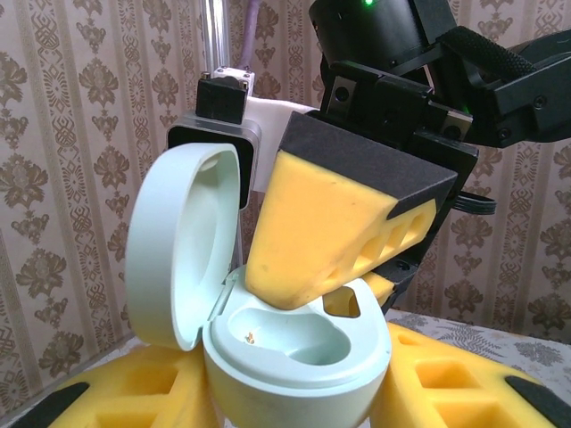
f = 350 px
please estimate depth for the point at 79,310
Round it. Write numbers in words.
fifty-six centimetres

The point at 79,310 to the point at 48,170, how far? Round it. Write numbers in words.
twenty-three centimetres

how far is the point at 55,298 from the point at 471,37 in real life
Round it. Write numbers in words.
sixty-one centimetres

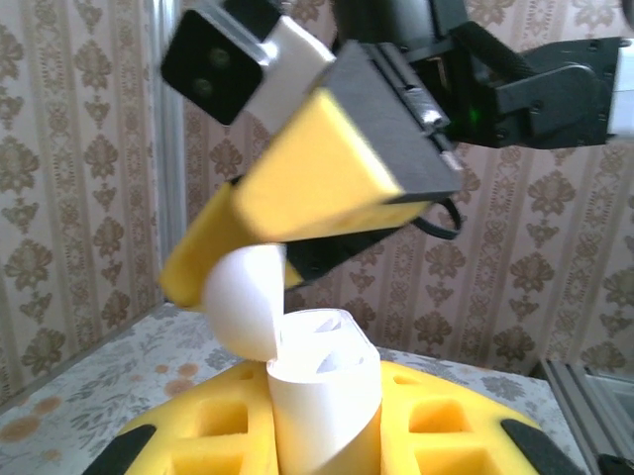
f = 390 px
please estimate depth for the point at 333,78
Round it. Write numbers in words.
ten centimetres

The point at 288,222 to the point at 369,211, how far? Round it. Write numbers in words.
two centimetres

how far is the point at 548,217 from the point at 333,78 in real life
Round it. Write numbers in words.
sixty-two centimetres

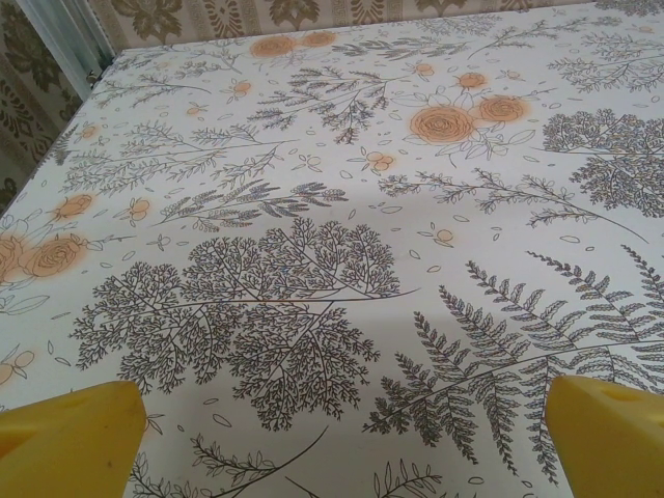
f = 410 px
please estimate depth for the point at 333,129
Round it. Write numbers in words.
twenty-seven centimetres

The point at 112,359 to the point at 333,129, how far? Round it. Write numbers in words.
eighteen centimetres

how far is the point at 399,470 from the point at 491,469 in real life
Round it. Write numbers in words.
three centimetres

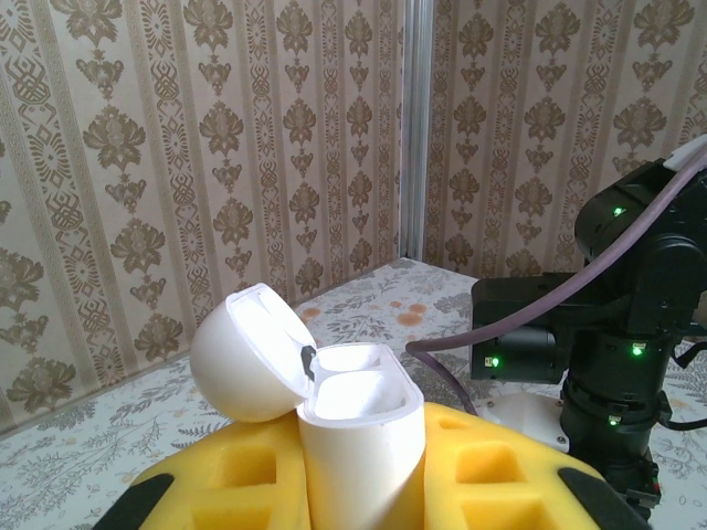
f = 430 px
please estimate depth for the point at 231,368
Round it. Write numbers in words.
six centimetres

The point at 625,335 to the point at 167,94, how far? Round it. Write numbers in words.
fifty-five centimetres

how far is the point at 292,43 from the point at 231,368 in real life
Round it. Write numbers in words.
sixty-nine centimetres

